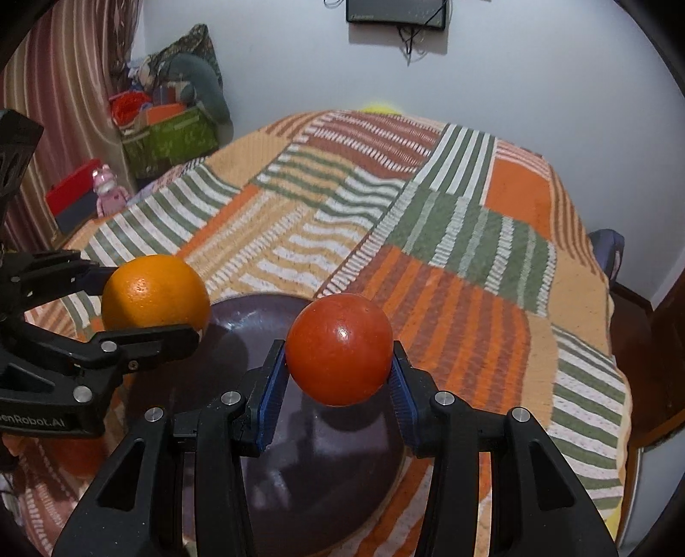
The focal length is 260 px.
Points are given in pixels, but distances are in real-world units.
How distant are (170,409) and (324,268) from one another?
0.178 metres

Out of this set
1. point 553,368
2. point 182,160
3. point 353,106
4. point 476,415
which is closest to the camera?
point 476,415

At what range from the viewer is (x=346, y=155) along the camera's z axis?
355 mm

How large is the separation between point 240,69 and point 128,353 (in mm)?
1550

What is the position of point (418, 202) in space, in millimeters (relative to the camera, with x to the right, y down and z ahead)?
(104, -102, 309)

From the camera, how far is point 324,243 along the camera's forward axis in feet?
0.869

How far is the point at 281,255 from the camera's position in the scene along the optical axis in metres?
0.266

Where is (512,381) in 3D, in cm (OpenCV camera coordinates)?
(13.7, 7.5, 16.2)

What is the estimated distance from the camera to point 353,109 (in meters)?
1.028

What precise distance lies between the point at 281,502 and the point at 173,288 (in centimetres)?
13.4

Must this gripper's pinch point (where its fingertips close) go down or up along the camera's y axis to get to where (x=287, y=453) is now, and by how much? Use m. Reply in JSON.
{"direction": "down", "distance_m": 0.068}

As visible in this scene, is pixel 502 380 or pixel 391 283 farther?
pixel 391 283

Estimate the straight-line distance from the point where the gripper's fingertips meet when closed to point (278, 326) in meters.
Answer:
0.078

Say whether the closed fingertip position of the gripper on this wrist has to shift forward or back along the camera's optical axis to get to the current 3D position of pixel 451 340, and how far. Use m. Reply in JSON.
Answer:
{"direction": "forward", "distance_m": 0.062}

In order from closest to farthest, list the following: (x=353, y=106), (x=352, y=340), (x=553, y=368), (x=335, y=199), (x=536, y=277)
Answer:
(x=352, y=340) < (x=553, y=368) < (x=536, y=277) < (x=335, y=199) < (x=353, y=106)

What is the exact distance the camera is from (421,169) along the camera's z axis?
0.352 meters

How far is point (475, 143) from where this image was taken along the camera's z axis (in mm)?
392

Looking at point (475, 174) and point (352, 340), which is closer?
point (352, 340)

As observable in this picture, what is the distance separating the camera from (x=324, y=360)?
0.091m

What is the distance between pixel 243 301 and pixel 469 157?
0.408 meters

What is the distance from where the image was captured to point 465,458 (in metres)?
0.049

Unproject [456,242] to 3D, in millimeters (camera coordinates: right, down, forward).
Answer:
(134, -46, 270)

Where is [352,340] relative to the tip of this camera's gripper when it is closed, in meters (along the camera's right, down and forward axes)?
(0.005, -0.017, -0.037)

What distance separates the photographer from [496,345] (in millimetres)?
183

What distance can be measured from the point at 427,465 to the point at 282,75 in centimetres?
146.0

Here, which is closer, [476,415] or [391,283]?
[476,415]

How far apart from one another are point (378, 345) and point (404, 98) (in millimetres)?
1190
